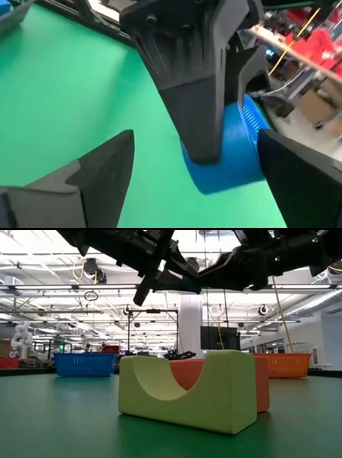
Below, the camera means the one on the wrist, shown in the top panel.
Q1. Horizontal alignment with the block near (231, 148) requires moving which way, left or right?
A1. The answer is right.

